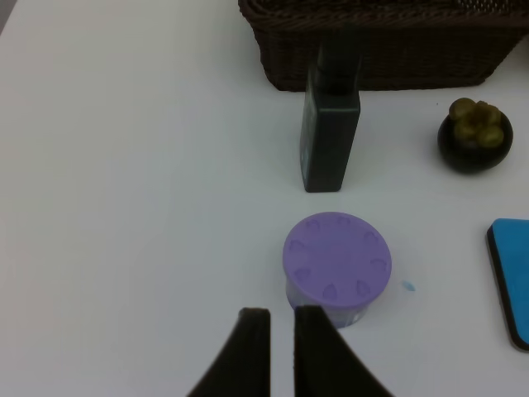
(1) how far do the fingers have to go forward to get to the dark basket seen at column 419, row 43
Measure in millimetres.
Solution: 381 millimetres
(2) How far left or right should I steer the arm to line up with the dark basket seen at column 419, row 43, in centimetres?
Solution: 13.7 centimetres to the right
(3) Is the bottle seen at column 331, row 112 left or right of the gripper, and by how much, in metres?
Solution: 0.044 metres to the right
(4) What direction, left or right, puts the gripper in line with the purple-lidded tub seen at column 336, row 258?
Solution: right
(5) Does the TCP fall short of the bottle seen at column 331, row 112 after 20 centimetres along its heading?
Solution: yes
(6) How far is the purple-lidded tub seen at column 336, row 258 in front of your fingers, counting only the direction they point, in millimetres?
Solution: 205 millimetres
